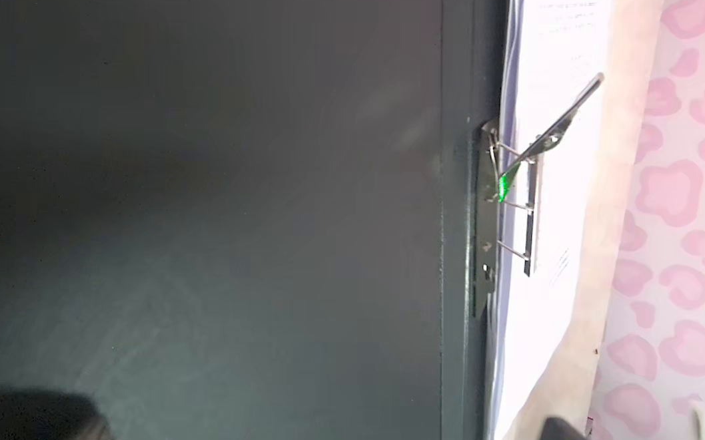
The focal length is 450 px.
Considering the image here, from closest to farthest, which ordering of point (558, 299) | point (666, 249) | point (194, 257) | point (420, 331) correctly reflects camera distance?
point (194, 257), point (420, 331), point (558, 299), point (666, 249)

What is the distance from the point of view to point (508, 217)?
248mm

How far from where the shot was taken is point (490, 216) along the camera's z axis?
230 millimetres

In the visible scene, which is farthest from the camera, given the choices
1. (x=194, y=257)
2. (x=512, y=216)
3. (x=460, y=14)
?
(x=512, y=216)

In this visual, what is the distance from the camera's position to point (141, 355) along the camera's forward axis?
0.327 feet

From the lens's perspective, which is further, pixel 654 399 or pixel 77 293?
pixel 654 399

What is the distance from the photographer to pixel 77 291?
86 millimetres

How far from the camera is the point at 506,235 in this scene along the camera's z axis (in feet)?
0.82

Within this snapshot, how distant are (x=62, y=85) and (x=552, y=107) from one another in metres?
0.29

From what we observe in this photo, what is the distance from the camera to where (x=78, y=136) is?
0.261ft

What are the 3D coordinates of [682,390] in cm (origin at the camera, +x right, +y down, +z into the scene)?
(47.1, 22.6, 69.9)

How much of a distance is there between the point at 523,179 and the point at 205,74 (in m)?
0.20

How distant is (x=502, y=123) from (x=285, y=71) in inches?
5.36

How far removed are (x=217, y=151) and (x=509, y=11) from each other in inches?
6.26

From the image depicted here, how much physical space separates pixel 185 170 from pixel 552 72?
255mm

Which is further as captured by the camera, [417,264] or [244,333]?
[417,264]

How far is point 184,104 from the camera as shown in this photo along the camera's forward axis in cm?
9.5

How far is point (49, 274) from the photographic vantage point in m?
0.08

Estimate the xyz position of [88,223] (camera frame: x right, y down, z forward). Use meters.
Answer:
(-0.052, 0.001, 0.085)

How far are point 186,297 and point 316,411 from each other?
0.07m

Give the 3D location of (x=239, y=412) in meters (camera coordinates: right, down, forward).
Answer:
(-0.032, 0.050, 0.128)

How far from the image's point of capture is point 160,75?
90 mm
